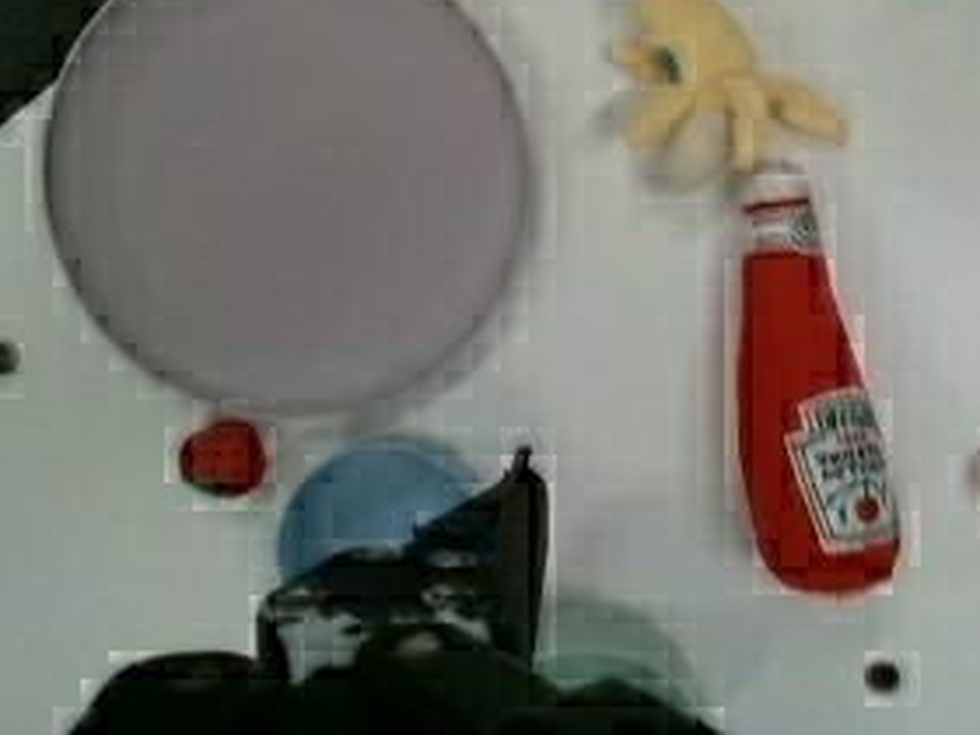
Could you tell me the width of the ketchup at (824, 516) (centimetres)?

Close to 6 centimetres.

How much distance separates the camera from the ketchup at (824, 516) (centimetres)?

Somewhere near 52 centimetres.

